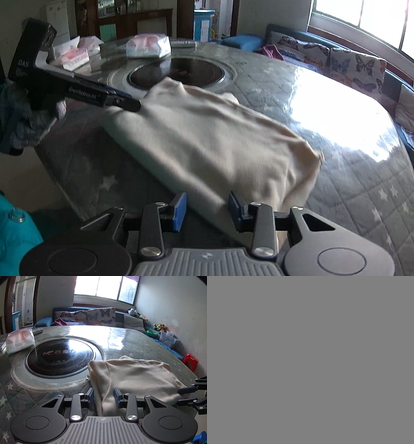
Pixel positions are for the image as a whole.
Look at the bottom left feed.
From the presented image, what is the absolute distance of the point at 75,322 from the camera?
151.4cm

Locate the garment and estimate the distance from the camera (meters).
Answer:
[136, 377], 0.212 meters

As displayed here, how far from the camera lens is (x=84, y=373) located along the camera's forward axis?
0.770ft

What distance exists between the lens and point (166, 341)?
1.71m

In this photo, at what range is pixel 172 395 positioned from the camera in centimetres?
18.4

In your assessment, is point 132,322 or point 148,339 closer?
point 148,339

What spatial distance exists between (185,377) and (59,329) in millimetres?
673

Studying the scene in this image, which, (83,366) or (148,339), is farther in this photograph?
(148,339)

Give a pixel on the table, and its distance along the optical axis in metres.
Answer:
(136, 343), 0.471 metres

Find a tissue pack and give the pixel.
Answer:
[20, 341]

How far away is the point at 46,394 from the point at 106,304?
285.7cm

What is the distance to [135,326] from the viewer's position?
2080 mm

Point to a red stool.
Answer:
(190,361)

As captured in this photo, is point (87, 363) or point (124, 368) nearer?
point (124, 368)

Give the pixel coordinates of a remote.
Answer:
[37,330]

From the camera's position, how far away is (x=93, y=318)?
1706mm

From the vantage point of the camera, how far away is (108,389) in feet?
0.56

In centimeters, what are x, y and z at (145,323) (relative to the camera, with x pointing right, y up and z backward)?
(111.5, 116.6, -225.0)

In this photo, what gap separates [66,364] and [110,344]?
215 mm

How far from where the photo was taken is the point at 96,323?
174.9 centimetres

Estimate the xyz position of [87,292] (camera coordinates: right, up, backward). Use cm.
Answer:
(-46.7, 209.3, -204.7)

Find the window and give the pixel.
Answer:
(106, 287)

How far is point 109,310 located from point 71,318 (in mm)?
800
